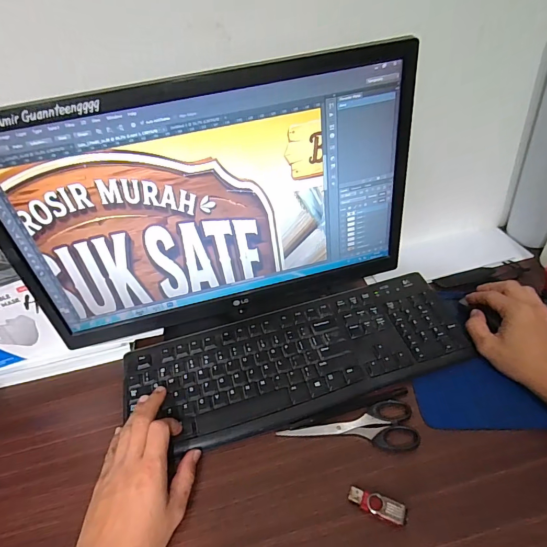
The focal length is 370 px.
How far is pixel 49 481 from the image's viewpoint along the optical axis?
42.2 centimetres

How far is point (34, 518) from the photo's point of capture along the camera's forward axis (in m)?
0.395

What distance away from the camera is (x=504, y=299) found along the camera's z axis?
1.462 ft

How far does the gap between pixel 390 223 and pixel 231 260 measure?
0.203 m

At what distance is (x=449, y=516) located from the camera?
0.348 metres

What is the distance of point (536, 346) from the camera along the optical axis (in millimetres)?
413

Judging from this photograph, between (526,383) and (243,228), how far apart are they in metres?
0.363

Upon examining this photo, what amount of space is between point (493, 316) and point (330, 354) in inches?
8.40

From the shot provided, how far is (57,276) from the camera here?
1.313 ft

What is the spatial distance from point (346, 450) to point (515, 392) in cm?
20.8

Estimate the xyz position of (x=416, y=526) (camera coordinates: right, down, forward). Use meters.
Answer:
(0.134, 0.236, 0.344)

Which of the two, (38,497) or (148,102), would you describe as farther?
(38,497)

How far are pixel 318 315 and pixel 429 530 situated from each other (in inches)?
10.36

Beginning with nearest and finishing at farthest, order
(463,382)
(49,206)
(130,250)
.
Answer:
(49,206), (130,250), (463,382)

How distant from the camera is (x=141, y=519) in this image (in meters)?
0.331

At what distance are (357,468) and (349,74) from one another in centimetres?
39.8

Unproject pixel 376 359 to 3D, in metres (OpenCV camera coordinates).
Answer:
(0.129, 0.108, 0.464)

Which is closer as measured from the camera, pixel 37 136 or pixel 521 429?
pixel 37 136

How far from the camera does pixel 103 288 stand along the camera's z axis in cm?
42.4

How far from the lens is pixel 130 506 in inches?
13.16

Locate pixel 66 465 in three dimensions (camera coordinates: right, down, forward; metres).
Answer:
(-0.245, 0.227, 0.436)

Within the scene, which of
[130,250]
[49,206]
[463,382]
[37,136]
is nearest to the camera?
[37,136]
